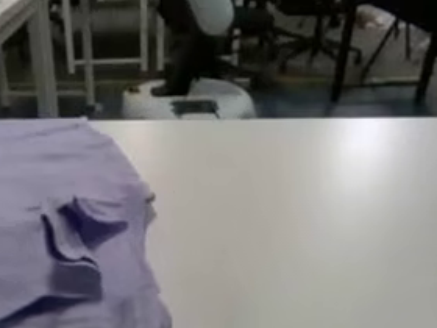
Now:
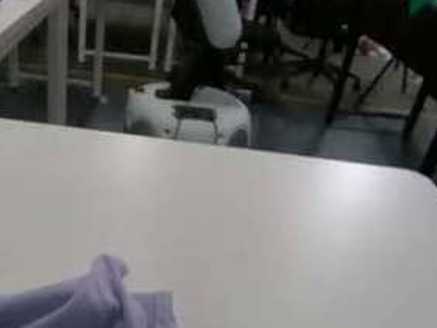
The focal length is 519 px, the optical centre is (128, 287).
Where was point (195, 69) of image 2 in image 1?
[189, 61]
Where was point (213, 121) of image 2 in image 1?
[214, 111]
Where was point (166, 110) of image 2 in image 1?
[164, 107]
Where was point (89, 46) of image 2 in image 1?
[78, 56]
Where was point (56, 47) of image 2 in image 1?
[42, 60]
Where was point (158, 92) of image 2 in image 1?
[154, 91]
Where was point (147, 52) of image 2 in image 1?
[137, 54]
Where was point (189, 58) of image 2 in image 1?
[181, 52]
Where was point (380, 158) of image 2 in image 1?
hidden
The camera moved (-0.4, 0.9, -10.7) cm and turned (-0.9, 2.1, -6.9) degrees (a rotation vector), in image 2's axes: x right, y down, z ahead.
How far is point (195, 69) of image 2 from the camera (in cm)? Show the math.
Same point in image 1: (189, 61)
Lens distortion: small
Corrected for the turn = (189, 61) rotated by (0.9, -2.1, 6.9) degrees = (197, 60)
Shift in y = 60 - 69 = -9 px, too small to triangulate
Estimated depth ≈ 227.7 cm
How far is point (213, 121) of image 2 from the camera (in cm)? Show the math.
Same point in image 1: (214, 111)
Lens distortion: small
Corrected for the turn = (214, 111) rotated by (0.9, -2.1, 6.9) degrees = (216, 113)
Shift in y = 113 - 121 = -8 px, too small to triangulate
Estimated depth ≈ 213.6 cm
